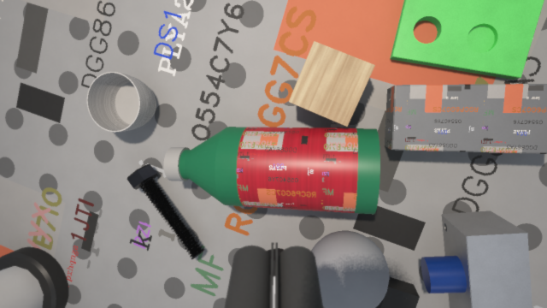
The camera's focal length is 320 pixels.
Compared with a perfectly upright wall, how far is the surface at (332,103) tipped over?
90 degrees

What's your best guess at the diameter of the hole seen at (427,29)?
2 cm

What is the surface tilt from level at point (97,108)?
87 degrees

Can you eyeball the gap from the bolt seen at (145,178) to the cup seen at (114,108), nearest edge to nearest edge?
4 cm

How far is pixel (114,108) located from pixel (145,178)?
8 cm

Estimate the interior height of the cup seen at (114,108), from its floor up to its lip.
3 cm

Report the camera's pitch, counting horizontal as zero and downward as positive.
78 degrees

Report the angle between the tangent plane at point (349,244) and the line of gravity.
25 degrees

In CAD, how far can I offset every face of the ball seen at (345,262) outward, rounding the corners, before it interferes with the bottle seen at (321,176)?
2 cm

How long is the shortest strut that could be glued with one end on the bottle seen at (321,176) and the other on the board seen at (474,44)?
6 cm

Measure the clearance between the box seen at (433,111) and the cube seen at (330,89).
2 cm

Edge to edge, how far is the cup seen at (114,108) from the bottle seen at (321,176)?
4 cm

